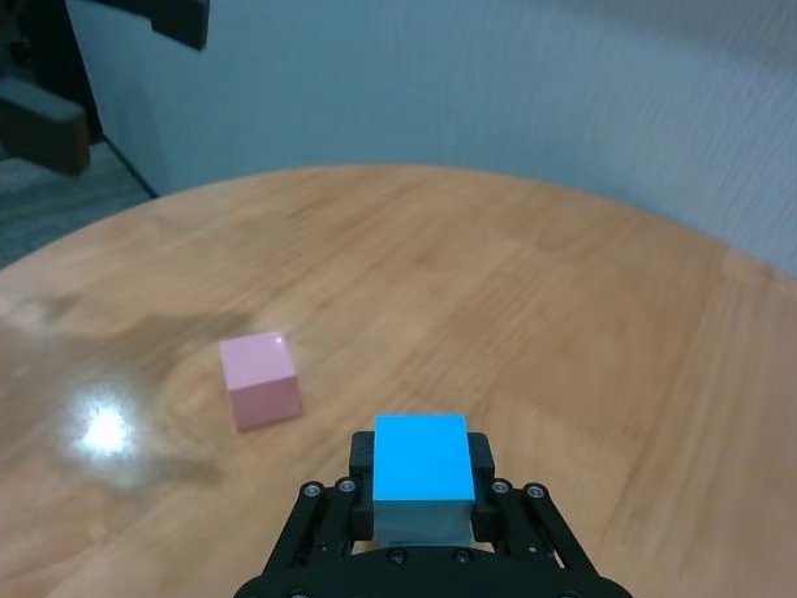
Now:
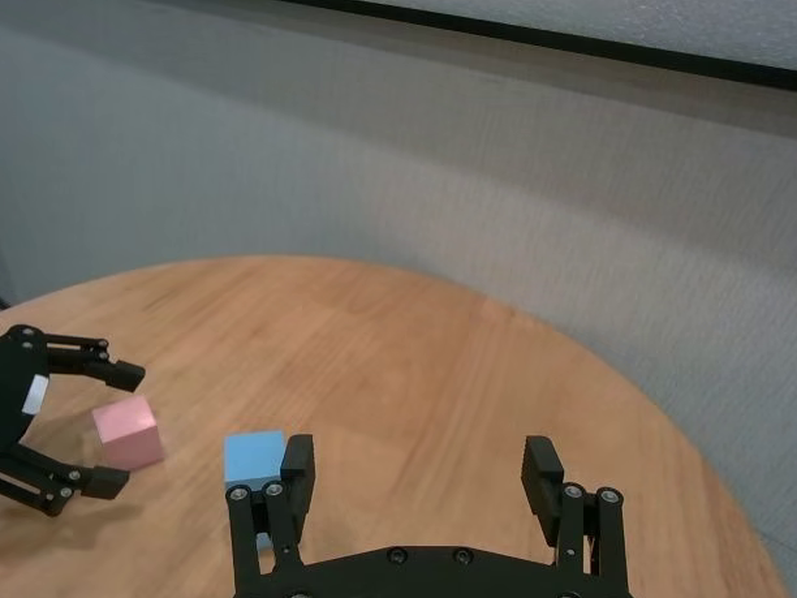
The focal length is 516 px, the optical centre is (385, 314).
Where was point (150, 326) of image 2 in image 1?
[294, 239]
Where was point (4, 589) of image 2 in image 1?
[102, 561]
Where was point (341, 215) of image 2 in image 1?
[529, 123]
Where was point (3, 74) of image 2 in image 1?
out of view
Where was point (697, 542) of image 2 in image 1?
out of view
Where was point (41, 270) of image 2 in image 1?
[194, 174]
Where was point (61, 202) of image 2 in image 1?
[215, 104]
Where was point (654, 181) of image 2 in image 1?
out of view
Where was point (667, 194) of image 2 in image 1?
out of view
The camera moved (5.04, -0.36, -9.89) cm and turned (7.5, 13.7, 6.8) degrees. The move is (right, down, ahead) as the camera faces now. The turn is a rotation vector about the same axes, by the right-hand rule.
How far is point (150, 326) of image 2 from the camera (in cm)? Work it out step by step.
Same point in image 1: (294, 239)
Lens distortion: small
Corrected for the turn = (294, 239) rotated by (-7.5, -13.7, -6.8) degrees = (155, 324)
Parallax in x = 155 - 150 = 5 px, too small to triangulate
Estimated depth ≈ 43.3 cm
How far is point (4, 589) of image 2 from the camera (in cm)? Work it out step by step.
Same point in image 1: (102, 561)
Lens distortion: small
Corrected for the turn = (102, 561) rotated by (-7.5, -13.7, -6.8) degrees = (-77, 760)
Parallax in y = 760 - 589 = 171 px
Pixels from centre = 760 - 314 = 446 px
Depth = (focal length × move down - pixels from centre × move ahead) / parallax = (516 × (-0.36) - 446 × (-9.89)) / 171 = (-185.76 - (-4410.94)) / 171 = 4225.18 / 171 = 24.7 cm
